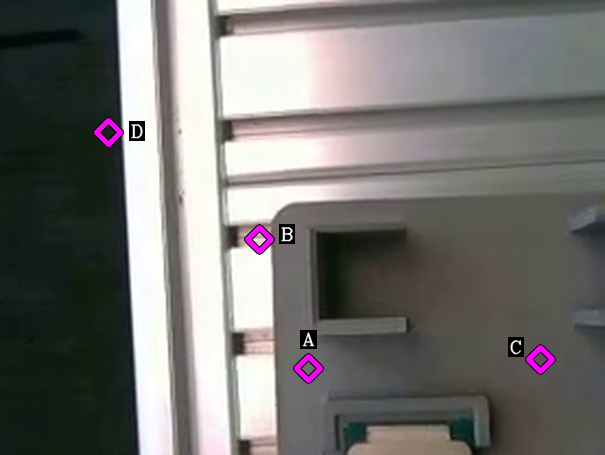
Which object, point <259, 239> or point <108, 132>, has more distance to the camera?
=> Farther: point <108, 132>
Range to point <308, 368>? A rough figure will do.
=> 31 cm.
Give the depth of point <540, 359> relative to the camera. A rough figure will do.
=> 31 cm, roughly.
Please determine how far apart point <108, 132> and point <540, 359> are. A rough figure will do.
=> Somewhere around 98 cm.
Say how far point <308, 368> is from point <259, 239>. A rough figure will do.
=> Estimated: 5 cm.
